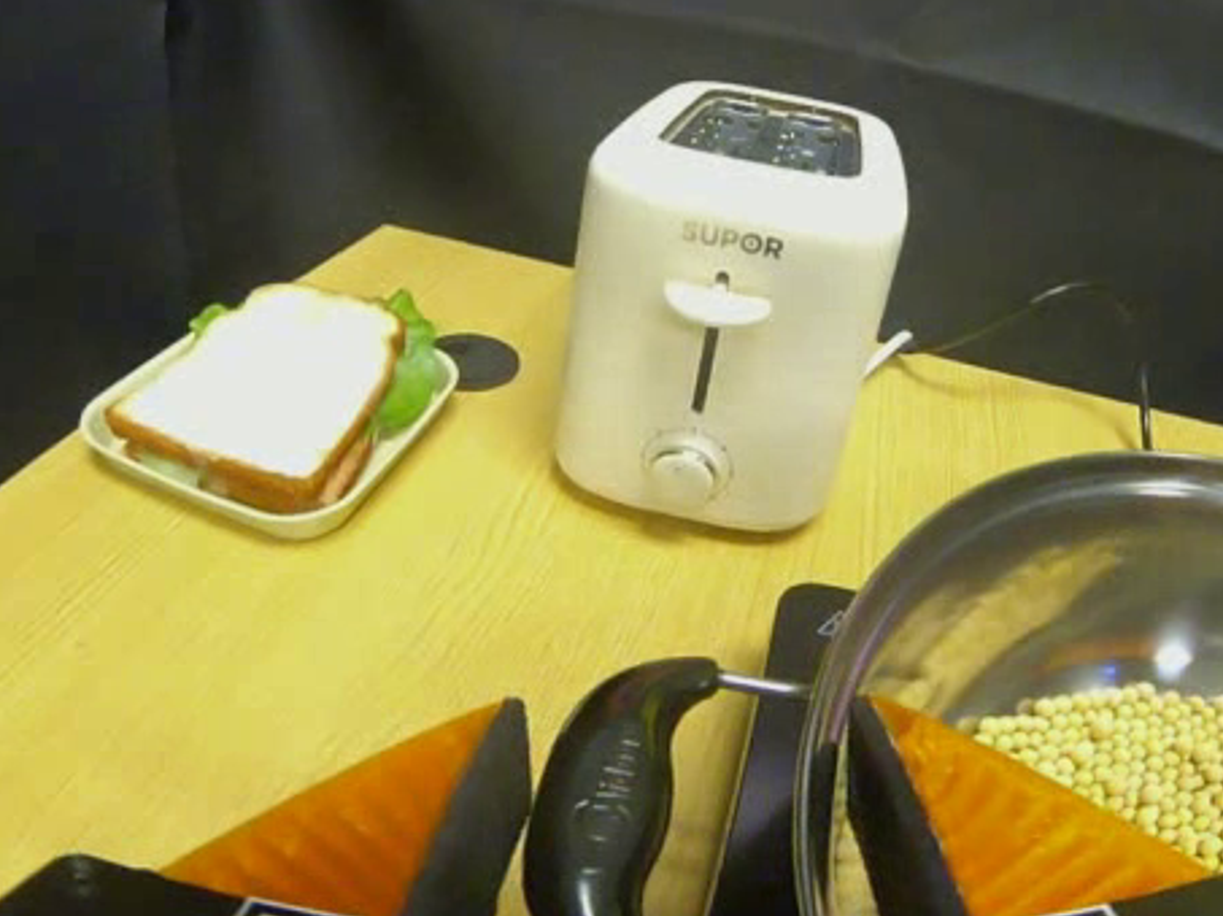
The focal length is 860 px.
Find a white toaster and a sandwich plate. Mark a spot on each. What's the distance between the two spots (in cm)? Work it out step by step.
White toaster: at (743, 187), depth ≈ 28.6 cm
Sandwich plate: at (133, 466), depth ≈ 27.2 cm
Offset in the image plane ≈ 25.8 cm
Depth offset = 28.6 − 27.2 = 1.4 cm
Straight-line distance = √(offset in the image plane² + depth offset²) = √(25.8² + 1.4²) = 25.8 cm
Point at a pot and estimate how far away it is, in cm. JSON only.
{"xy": [1189, 574], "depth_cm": 21.7}
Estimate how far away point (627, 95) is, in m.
0.564
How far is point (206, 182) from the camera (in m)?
0.551
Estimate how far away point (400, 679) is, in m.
0.241
